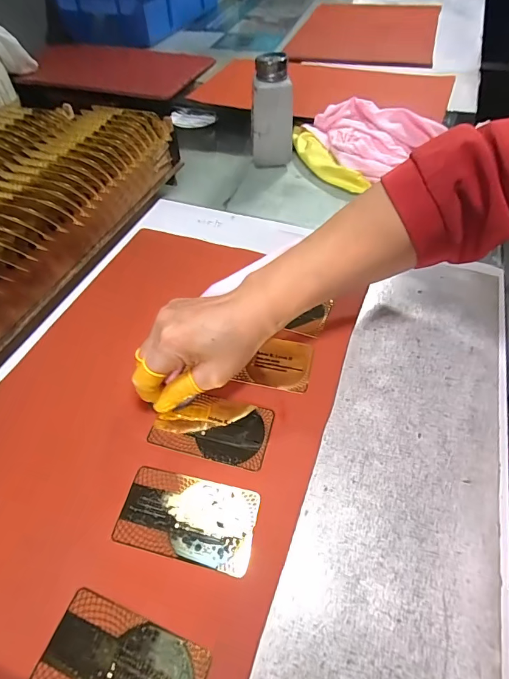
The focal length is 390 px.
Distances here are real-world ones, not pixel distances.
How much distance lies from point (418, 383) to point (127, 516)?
0.239 m

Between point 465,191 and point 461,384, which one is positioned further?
point 461,384

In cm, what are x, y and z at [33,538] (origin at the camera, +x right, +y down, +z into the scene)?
(-14.4, 12.9, 25.7)

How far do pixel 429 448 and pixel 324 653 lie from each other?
146 millimetres

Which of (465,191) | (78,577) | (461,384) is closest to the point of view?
(78,577)

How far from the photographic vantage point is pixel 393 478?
0.913 feet

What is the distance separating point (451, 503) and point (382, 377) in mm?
101

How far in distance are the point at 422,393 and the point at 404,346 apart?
0.048 meters

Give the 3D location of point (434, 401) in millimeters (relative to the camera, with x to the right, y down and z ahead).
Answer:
(140, 48, 315)

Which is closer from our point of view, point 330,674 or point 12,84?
point 330,674

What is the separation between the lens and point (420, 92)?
70.4 cm

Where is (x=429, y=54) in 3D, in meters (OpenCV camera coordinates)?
(0.450, -0.735, 1.006)

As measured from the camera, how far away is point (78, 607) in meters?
0.227

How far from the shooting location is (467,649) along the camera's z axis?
22.1 centimetres

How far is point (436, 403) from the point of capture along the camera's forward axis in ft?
1.028

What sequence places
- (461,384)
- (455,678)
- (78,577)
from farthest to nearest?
1. (461,384)
2. (78,577)
3. (455,678)

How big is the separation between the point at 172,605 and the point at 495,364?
0.973 ft

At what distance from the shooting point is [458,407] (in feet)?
1.021

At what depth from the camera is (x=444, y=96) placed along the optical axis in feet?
2.277

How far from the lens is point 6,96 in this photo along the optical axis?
0.713 metres

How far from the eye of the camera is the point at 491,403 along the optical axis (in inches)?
12.27

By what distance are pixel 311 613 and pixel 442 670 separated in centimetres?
7.0
